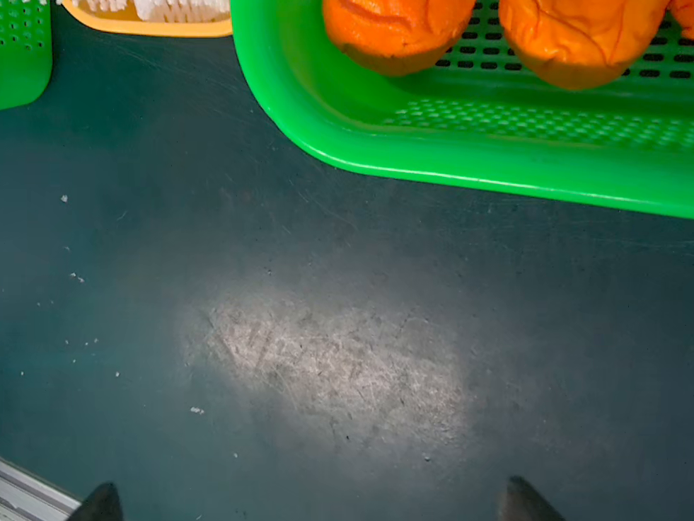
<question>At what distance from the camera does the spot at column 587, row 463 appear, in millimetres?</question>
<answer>Approx. 282 mm</answer>
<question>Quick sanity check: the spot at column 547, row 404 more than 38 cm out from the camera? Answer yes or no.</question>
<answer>No</answer>
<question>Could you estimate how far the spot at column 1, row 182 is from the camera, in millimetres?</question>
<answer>Approx. 384 mm</answer>
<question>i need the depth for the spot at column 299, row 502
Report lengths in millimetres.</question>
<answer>Approx. 347 mm</answer>
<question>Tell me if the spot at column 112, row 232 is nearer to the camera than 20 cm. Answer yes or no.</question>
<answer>No</answer>
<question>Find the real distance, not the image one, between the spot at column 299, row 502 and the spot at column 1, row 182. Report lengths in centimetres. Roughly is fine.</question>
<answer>Approx. 35 cm</answer>
